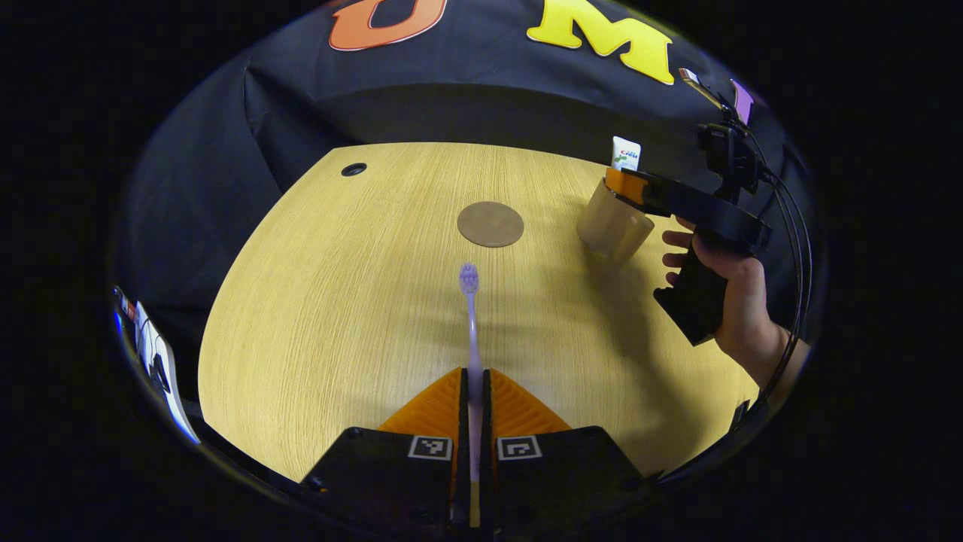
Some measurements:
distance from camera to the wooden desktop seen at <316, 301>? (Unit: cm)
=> I'd say 21.2 centimetres.
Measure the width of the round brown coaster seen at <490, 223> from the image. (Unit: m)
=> Something like 0.090 metres.
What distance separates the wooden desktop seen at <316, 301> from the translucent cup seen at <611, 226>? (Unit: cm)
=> Roughly 35.9 centimetres.
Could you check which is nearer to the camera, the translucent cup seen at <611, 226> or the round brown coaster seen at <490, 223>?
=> The translucent cup is closest.
